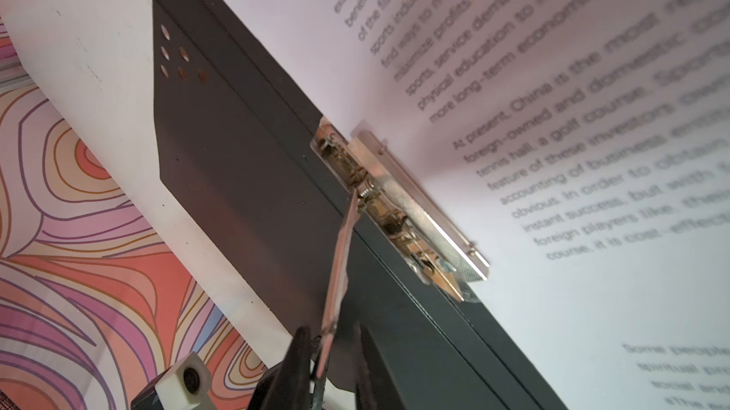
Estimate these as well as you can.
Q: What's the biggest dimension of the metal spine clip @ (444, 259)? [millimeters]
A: 94 millimeters.
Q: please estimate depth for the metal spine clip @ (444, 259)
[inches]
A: 4.9 inches.
